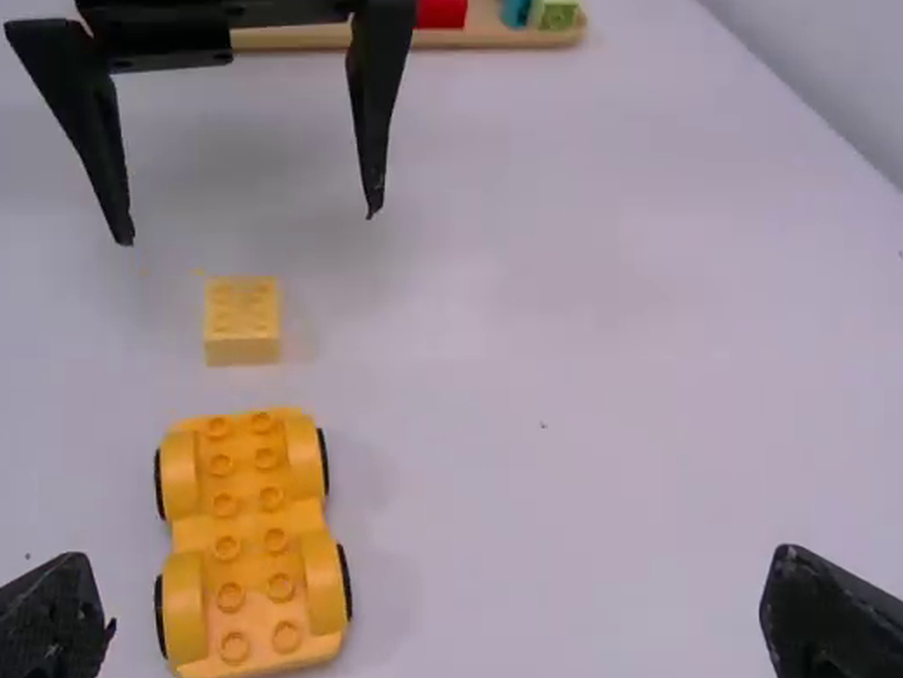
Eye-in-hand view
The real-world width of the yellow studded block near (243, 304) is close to 3.1 centimeters.
